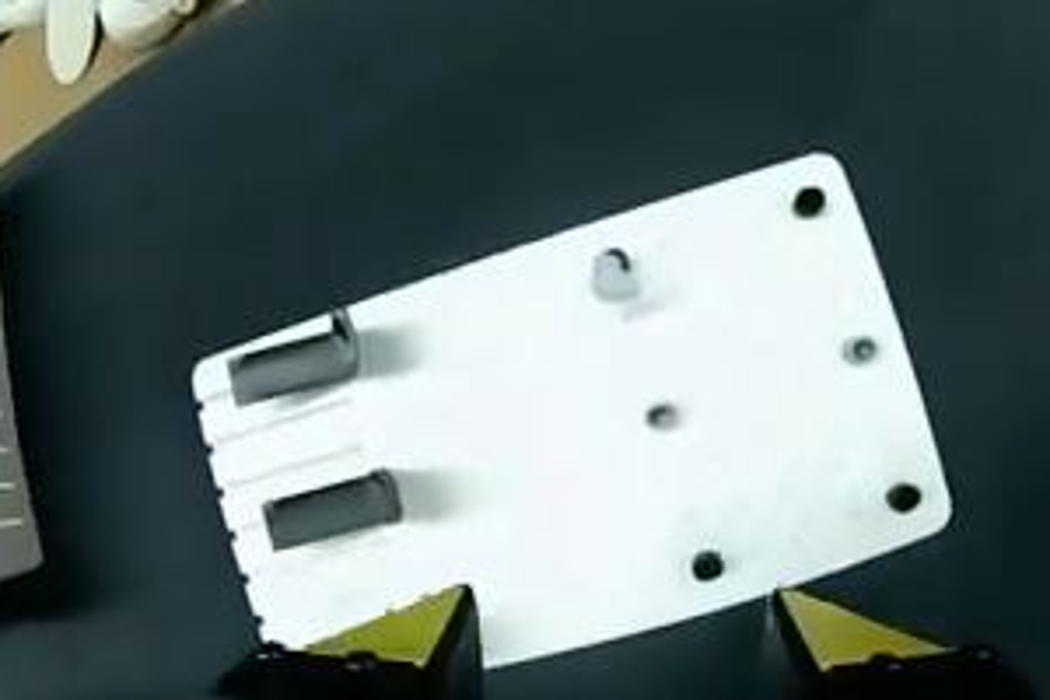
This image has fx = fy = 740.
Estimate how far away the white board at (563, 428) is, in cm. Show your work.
Actual size ≈ 16.1 cm
Opposite edges: (508, 252), (628, 636)
Size in the image = √((628 − 508)² + (636 − 252)²) = 402 px
Distance from the camera = focal length × actual size ÷ size in the image = 740 × 16.1 ÷ 402 = 29.6 cm
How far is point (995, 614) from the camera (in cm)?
26.8
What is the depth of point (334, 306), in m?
0.305
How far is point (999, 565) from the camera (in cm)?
27.1
